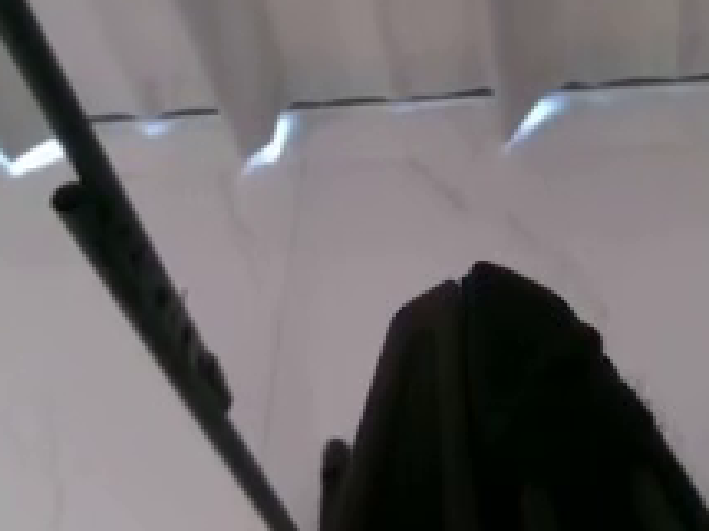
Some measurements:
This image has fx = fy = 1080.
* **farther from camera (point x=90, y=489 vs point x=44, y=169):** point x=44, y=169
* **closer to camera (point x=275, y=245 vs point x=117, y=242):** point x=117, y=242
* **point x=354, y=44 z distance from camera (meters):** 1.54
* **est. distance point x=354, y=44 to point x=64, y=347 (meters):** 0.59
